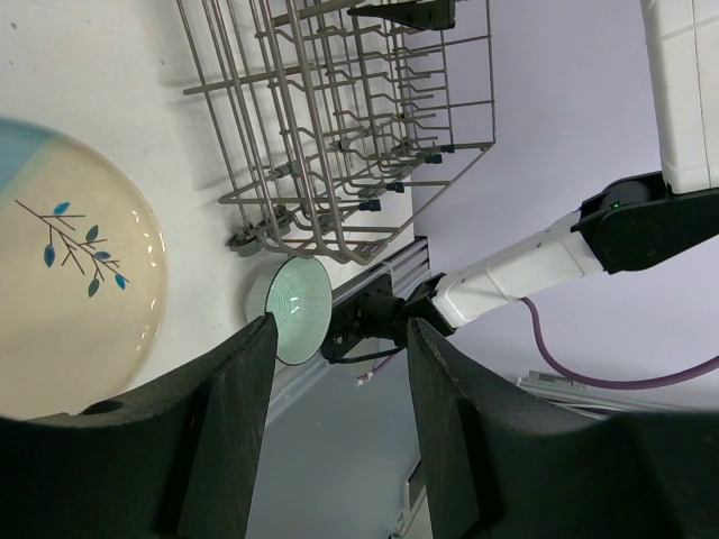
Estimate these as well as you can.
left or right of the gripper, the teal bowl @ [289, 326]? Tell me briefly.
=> left
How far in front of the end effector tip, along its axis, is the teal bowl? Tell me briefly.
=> That'd be 17.5 cm.
